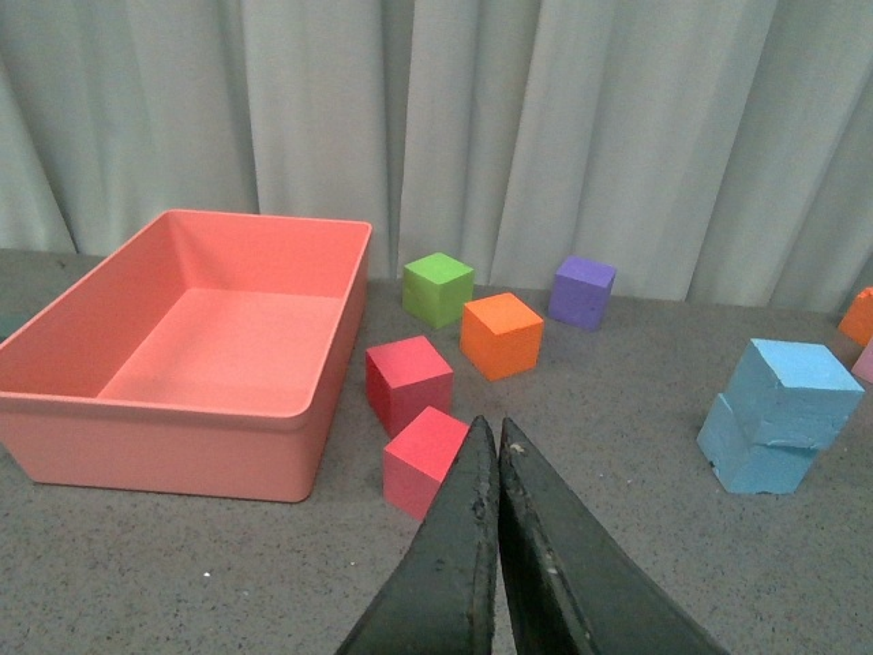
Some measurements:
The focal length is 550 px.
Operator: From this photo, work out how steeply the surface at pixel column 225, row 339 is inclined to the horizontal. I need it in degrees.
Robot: 1
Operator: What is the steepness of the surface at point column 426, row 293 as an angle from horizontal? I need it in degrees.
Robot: 87
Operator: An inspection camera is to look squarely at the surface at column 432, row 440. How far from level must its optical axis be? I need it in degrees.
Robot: 89
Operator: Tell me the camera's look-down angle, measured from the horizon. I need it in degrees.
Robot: 33
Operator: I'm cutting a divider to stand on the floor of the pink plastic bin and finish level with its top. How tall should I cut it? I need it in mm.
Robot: 101
